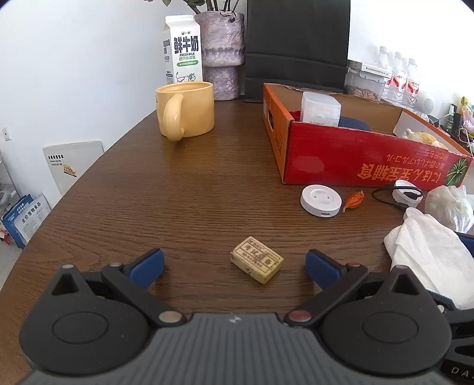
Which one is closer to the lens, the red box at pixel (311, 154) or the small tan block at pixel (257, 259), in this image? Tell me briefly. Looks like the small tan block.
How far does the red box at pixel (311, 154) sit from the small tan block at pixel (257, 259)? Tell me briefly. About 12.1 centimetres, straight-line.
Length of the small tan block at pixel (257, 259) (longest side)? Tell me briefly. Approximately 3.2 centimetres.
